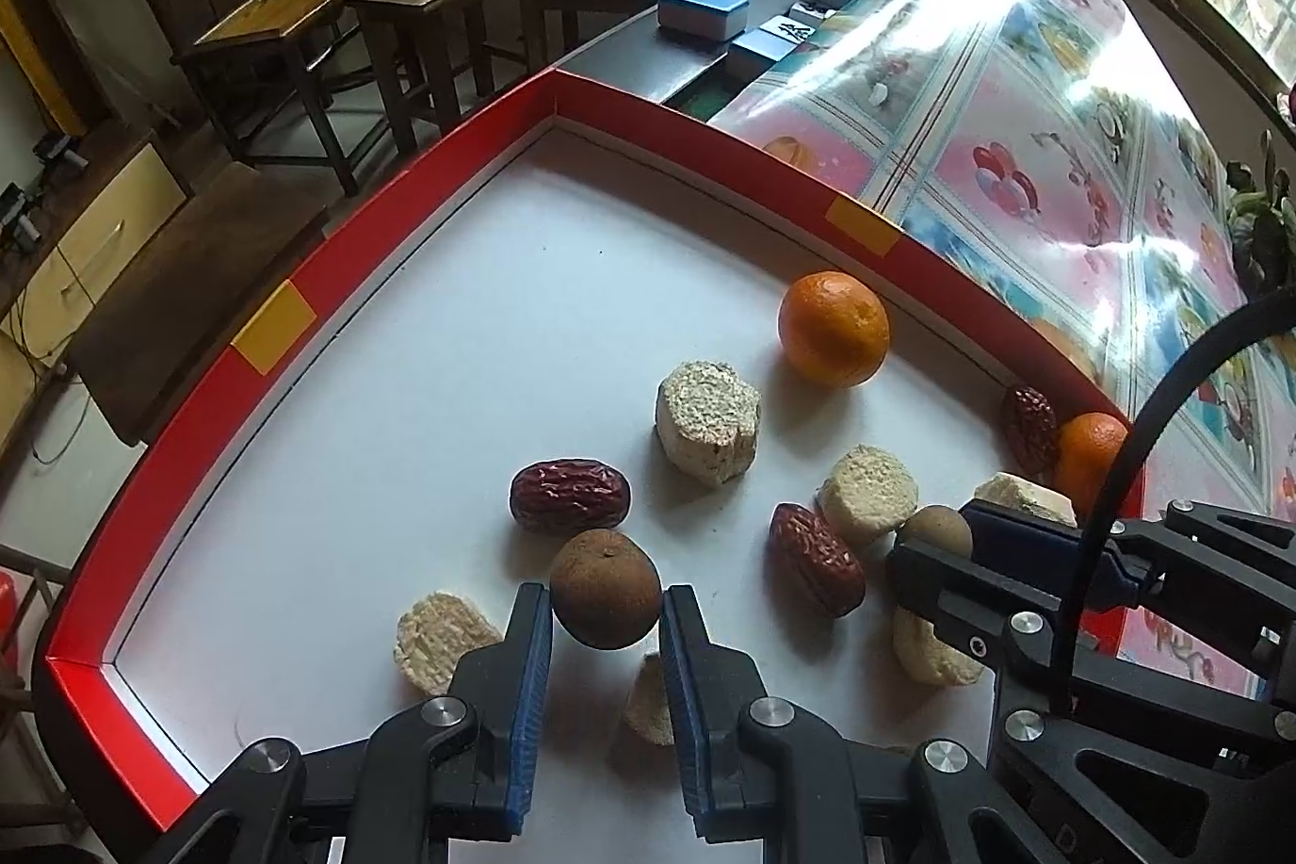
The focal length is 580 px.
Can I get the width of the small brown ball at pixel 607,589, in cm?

About 2.5 centimetres across.

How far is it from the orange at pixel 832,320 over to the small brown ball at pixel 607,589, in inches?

Looks like 3.6 inches.

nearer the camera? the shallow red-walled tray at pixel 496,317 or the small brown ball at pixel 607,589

The nearer one is the small brown ball.

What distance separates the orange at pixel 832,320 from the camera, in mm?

Maybe 142 millimetres.

